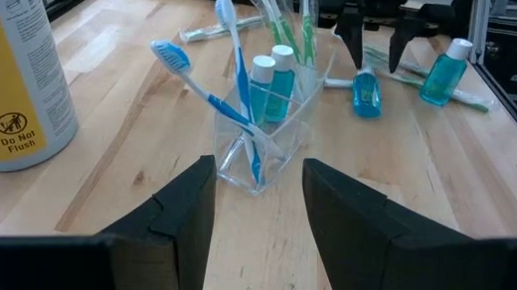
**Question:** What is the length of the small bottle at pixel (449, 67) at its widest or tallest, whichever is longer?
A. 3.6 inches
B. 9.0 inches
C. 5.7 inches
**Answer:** A. 3.6 inches

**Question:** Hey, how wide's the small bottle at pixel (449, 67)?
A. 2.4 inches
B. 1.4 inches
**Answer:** B. 1.4 inches

